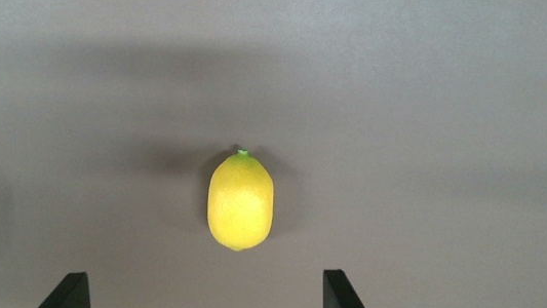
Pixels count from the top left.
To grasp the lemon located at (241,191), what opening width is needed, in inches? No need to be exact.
It measures about 2 in.
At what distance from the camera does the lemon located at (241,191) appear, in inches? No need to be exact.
It's 13 in away.
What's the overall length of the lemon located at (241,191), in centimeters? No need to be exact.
9 cm or so.
